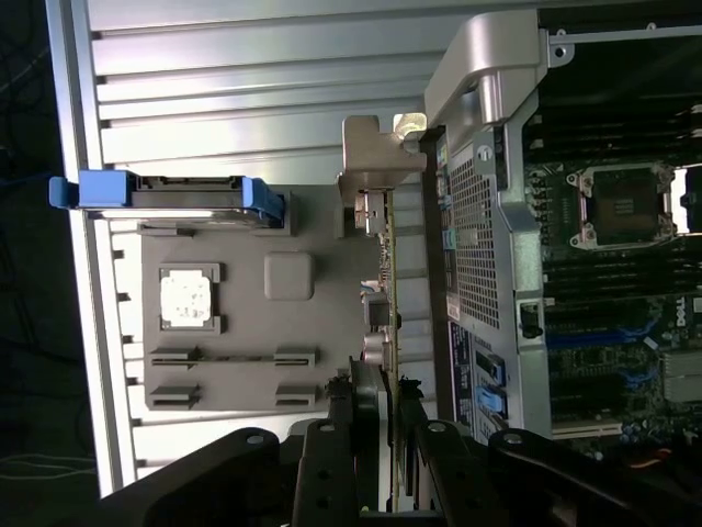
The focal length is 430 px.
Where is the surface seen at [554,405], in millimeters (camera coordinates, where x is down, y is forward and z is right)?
(125, 391, 187)

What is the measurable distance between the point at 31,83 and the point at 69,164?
3.693 ft

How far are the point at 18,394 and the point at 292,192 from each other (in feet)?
4.462

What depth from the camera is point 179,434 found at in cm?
41.0

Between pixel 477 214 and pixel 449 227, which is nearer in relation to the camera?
pixel 477 214

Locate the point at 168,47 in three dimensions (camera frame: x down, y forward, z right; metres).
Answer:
(-0.203, 0.392, -0.166)

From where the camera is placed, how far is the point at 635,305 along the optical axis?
388 millimetres

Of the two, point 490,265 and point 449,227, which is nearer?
point 490,265

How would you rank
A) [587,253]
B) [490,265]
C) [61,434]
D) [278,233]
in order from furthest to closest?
1. [61,434]
2. [587,253]
3. [278,233]
4. [490,265]

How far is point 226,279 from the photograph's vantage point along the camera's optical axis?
394mm

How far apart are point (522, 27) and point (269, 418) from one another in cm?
36.6

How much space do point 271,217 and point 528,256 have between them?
0.185m

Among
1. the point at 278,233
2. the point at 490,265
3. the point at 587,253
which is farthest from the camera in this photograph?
the point at 587,253

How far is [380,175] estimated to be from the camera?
0.445 ft

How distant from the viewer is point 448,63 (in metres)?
0.272

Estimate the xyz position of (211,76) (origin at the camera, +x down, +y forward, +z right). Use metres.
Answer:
(-0.177, 0.393, -0.127)

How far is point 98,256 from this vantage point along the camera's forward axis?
39.8 centimetres

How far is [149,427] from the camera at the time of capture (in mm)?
410

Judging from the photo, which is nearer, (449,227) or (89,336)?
(449,227)

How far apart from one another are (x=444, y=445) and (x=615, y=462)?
38.5cm

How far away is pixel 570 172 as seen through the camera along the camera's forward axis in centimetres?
38.1

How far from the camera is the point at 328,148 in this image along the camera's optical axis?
39.7cm

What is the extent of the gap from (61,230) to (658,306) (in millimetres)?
1392
